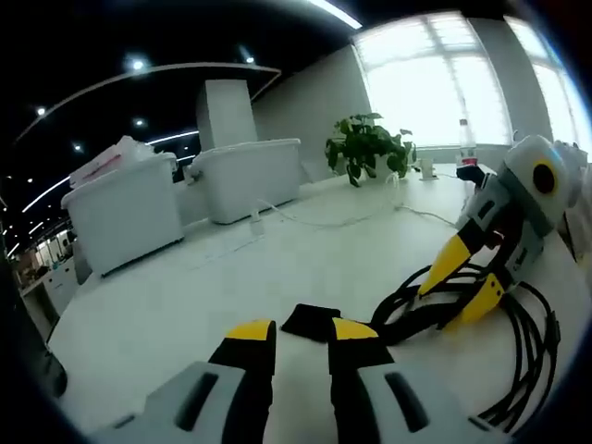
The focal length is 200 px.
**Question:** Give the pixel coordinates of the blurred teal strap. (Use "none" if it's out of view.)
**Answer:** none

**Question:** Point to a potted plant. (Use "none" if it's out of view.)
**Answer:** 366,148

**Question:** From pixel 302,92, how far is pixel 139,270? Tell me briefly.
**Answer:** The distance is about 3445 mm.

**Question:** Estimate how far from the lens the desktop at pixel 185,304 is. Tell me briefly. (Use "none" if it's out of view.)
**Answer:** Close to 206 mm.

